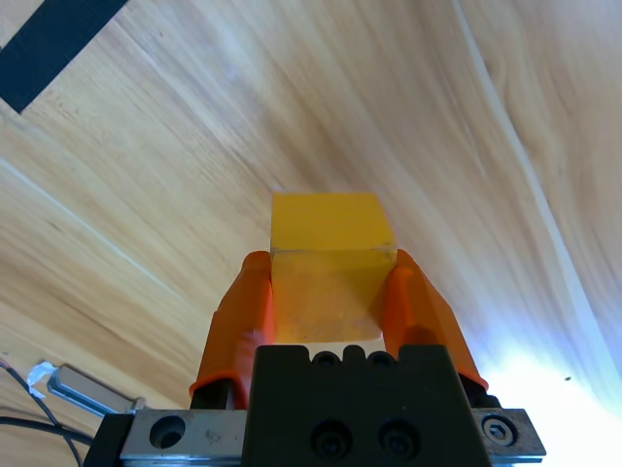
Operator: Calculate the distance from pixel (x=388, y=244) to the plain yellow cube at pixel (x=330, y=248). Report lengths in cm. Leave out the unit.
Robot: 1.9
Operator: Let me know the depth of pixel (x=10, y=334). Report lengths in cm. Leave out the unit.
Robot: 26.1
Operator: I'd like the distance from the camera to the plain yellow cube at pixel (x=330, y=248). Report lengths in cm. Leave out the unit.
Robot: 12.3
